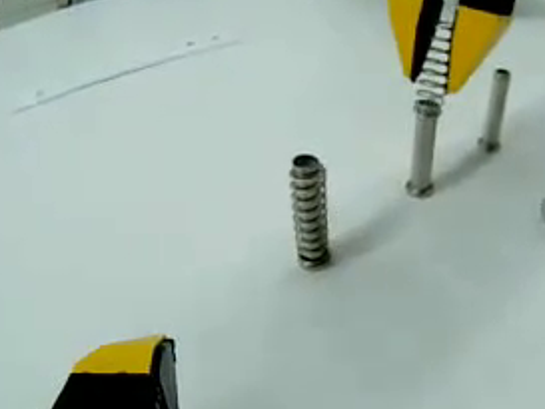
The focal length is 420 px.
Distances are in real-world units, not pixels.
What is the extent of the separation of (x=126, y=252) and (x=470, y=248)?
0.620ft

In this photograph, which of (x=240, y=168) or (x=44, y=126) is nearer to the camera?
(x=240, y=168)

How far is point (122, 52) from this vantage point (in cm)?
51.7

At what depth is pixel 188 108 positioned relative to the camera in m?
0.36

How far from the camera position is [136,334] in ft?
0.62

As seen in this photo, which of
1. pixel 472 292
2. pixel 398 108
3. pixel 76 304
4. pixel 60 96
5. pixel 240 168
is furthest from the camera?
pixel 60 96

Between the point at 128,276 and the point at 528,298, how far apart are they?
7.95 inches

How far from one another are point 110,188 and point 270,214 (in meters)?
0.12

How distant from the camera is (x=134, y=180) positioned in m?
0.29

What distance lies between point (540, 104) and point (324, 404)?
321 mm

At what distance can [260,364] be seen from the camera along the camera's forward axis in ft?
0.57

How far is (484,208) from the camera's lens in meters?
0.23

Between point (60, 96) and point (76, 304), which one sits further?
point (60, 96)

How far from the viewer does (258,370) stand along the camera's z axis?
0.559 feet

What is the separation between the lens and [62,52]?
1.827 feet

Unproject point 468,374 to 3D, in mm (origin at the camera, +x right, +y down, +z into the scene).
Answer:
(74, 72, 151)

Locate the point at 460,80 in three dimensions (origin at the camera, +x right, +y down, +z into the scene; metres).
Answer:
(0.089, -0.060, 0.184)

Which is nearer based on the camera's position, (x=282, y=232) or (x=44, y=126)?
(x=282, y=232)

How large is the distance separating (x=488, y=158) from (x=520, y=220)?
66 mm

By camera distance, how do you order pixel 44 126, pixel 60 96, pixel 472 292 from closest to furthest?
pixel 472 292 < pixel 44 126 < pixel 60 96

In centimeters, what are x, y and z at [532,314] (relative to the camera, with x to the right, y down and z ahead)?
(11.4, 5.5, 16.5)

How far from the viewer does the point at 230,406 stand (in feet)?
0.52

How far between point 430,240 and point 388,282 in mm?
38
